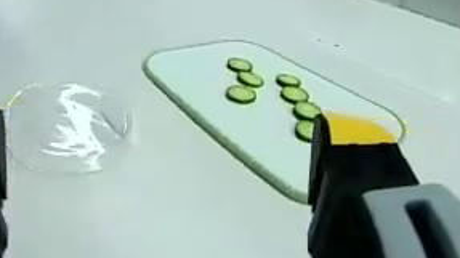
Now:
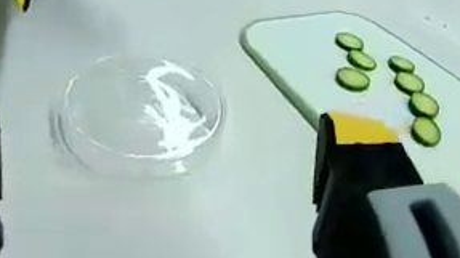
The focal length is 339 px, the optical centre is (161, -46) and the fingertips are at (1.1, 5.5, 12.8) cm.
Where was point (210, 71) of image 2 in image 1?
[117, 92]
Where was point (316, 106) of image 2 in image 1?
[210, 118]
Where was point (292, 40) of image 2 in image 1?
[188, 66]
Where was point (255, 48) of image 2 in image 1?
[155, 74]
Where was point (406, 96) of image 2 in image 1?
[290, 105]
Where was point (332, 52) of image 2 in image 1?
[223, 74]
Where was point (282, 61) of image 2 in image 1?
[179, 83]
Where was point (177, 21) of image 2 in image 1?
[87, 53]
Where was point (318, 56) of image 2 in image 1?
[210, 78]
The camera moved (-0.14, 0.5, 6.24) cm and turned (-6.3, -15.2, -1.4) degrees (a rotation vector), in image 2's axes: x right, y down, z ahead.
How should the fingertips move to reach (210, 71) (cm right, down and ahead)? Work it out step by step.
In image 1: (117, 92)
Lens distortion: too large to triangulate
Depth: about 26.8 cm
Right of the camera: about 4.1 cm
Down from the camera: about 9.7 cm
Offset = (right, down, depth) - fingertips = (4.1, 9.7, 26.8) - (1.1, 5.5, 12.8) = (3.0, 4.2, 14.0) cm
Would closing now pinch that exact spot? no
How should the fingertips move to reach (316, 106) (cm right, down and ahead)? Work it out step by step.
In image 1: (210, 118)
Lens distortion: too large to triangulate
Depth: about 21.9 cm
Right of the camera: about 11.7 cm
Down from the camera: about 11.5 cm
Offset = (right, down, depth) - fingertips = (11.7, 11.5, 21.9) - (1.1, 5.5, 12.8) = (10.6, 6.0, 9.1) cm
Would closing now pinch that exact spot? no
